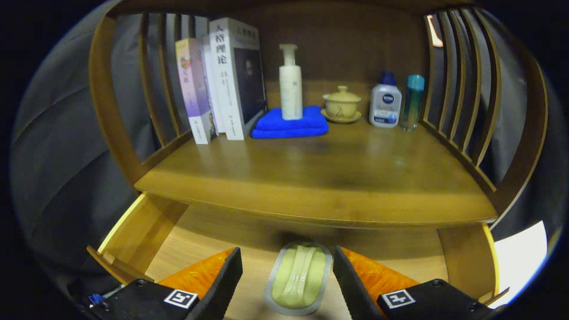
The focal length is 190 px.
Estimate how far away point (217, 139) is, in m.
0.355
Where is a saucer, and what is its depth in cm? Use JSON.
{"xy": [356, 116], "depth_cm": 37.9}
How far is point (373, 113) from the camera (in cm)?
35.5
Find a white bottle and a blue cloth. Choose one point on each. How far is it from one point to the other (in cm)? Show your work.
White bottle: pixel (385, 93), depth ≈ 31.4 cm
Blue cloth: pixel (273, 127), depth ≈ 33.7 cm
Offset in the image plane ≈ 23.4 cm
Depth offset = 33.7 - 31.4 = 2.3 cm
Straight-line distance = √(offset in the image plane² + depth offset²) = √(23.4² + 2.3²) = 23.5 cm
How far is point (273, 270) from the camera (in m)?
0.230
